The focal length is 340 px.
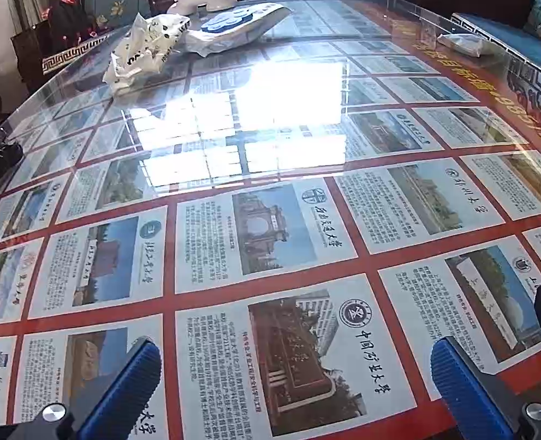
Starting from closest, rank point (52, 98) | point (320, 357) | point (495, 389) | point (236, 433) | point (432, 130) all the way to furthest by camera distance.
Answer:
point (495, 389) < point (236, 433) < point (320, 357) < point (432, 130) < point (52, 98)

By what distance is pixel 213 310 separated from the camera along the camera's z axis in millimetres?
157

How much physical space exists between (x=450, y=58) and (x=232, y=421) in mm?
519

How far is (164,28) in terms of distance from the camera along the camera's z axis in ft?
1.429

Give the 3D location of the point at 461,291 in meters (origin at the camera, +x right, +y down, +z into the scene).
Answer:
(0.096, 0.035, 0.147)

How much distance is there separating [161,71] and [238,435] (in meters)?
0.467

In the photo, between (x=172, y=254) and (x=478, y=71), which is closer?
(x=172, y=254)

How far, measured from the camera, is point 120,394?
78mm

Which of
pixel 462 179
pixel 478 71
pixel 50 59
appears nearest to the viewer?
pixel 462 179

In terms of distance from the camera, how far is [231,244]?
0.186m

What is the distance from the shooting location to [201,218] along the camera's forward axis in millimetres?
204

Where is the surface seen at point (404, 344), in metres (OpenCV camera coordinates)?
(0.059, 0.055, 0.133)

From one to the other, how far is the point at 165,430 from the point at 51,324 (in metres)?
0.096

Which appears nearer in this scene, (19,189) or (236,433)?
(236,433)

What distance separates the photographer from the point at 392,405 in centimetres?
11.4

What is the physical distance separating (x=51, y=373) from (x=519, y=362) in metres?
0.235

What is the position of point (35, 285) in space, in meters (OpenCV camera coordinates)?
(-0.157, 0.039, 0.179)

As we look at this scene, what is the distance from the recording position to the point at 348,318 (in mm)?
145

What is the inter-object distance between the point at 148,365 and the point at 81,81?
23.69 inches

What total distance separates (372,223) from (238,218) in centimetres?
7.8

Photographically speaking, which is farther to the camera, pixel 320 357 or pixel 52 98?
pixel 52 98

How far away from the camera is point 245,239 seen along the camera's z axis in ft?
0.615

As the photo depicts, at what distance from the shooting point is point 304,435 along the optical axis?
4.35 inches
